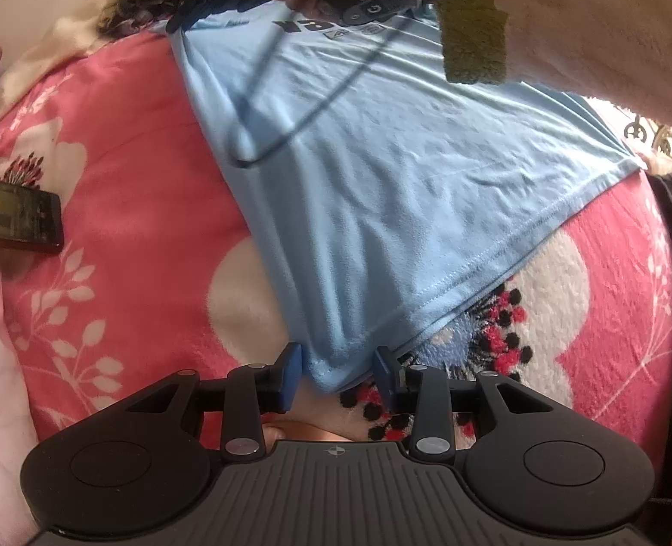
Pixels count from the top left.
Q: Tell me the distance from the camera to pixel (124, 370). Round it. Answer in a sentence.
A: Relative to the camera, pixel (124, 370) sits at a depth of 0.17 m.
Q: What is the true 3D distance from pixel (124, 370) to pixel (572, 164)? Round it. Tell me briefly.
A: The 3D distance between pixel (124, 370) and pixel (572, 164) comes to 0.41 m.
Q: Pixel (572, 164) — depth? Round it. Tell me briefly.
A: The distance from the camera to pixel (572, 164) is 0.24 m.
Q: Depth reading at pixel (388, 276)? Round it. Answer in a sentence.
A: The distance from the camera to pixel (388, 276) comes out to 0.20 m.
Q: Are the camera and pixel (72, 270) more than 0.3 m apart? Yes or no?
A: no
